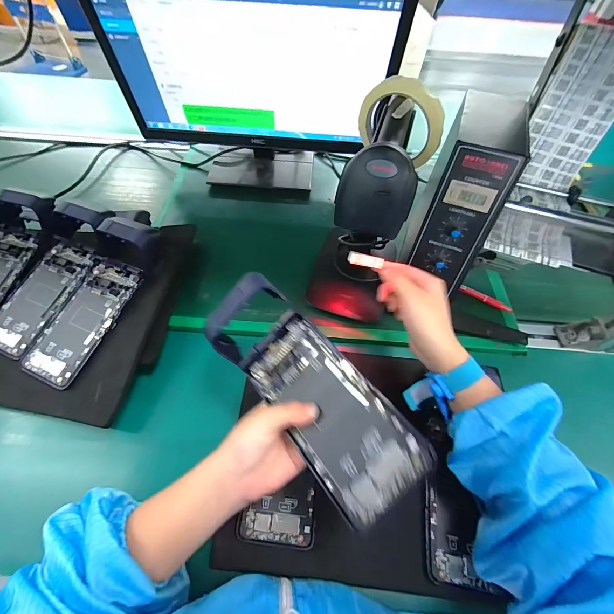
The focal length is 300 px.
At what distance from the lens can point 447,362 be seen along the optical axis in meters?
0.30

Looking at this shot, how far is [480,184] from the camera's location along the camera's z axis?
328 millimetres

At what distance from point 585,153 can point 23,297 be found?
73.7cm

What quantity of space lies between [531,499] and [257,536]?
0.810ft

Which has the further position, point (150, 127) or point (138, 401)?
point (150, 127)

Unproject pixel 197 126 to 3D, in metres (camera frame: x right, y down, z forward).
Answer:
(-0.200, -0.331, 0.548)

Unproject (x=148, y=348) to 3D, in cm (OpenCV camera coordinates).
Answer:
(-20.7, 5.4, 39.2)

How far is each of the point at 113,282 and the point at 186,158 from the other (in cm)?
39.6

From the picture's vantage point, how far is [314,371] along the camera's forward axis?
26.1cm

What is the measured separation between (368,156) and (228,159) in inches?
18.76

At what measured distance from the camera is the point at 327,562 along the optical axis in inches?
12.67

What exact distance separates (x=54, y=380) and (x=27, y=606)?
21.0cm

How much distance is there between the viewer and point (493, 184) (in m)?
0.32

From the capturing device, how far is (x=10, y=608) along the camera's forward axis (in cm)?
22.1

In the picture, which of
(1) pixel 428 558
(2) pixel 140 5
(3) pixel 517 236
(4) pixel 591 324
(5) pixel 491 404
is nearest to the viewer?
(5) pixel 491 404

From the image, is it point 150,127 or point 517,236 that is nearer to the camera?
point 517,236

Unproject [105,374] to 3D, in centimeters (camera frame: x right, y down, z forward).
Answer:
(-24.4, 8.1, 36.3)

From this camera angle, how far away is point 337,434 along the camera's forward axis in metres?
0.23

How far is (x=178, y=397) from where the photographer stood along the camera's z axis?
41.6 cm

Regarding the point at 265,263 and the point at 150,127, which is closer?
the point at 265,263

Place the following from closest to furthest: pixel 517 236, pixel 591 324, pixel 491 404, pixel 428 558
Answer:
1. pixel 491 404
2. pixel 428 558
3. pixel 517 236
4. pixel 591 324

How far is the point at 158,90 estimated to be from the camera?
0.50m

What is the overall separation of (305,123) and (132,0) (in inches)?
11.06
